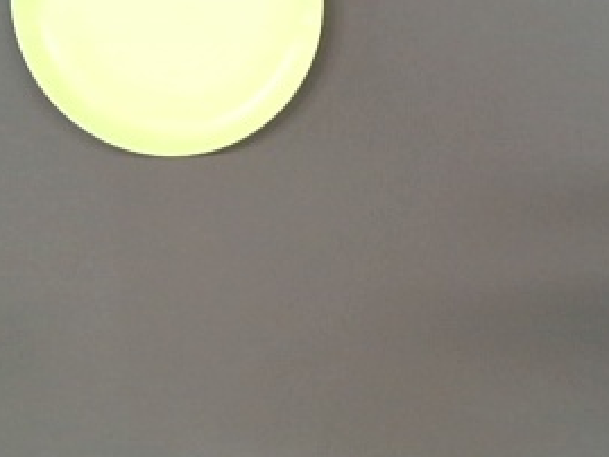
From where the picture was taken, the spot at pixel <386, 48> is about 54.0 cm away.
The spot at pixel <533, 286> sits 58.2 cm from the camera.
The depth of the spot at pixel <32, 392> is 60.2 cm.
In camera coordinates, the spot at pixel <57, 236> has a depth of 57.2 cm.
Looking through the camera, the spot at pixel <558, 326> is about 59.0 cm away.
